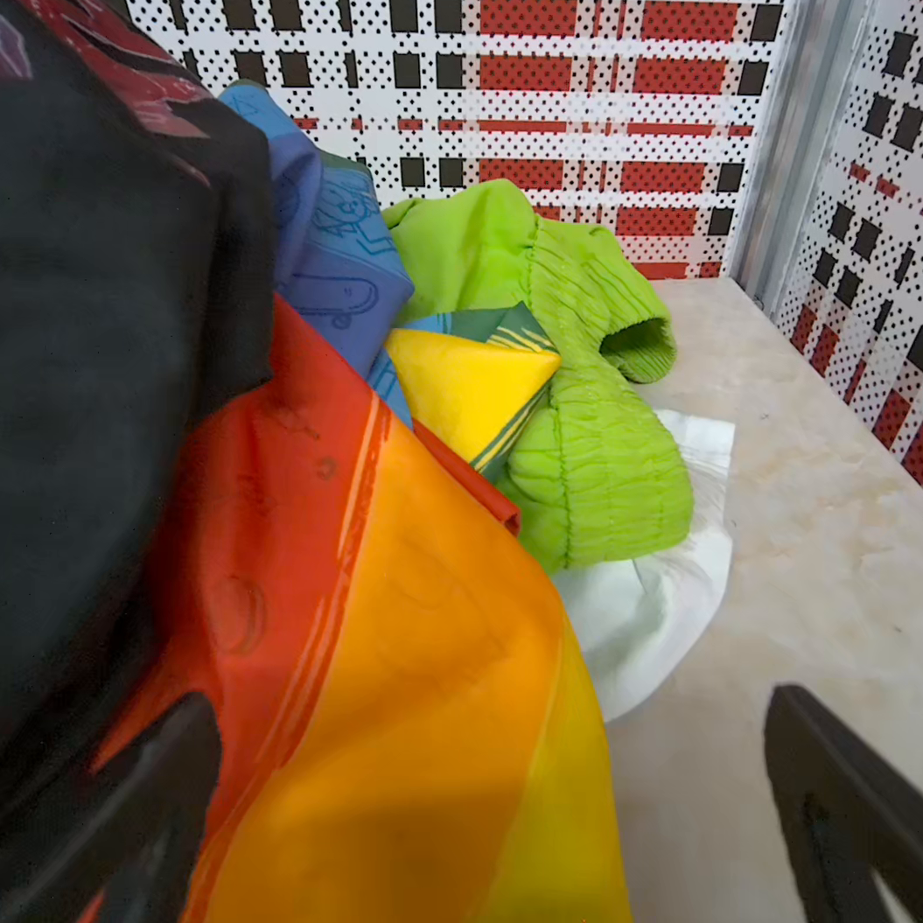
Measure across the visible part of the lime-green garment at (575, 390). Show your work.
True size ≈ 15.1 cm
Edges: (464, 191), (664, 548)
Size in the image = √((664 - 464)² + (548 - 191)²) = 409 px
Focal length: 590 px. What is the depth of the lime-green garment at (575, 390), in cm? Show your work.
Depth = focal length · true size / size in the image = 590 · 15.1 / 409 = 21.8 cm
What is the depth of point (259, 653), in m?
0.112
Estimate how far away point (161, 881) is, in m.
0.081
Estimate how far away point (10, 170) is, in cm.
9.1
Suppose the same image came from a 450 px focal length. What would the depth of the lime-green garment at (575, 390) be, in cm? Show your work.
Depth = focal length · true size / size in the image = 450 · 15.1 / 409 = 16.6 cm
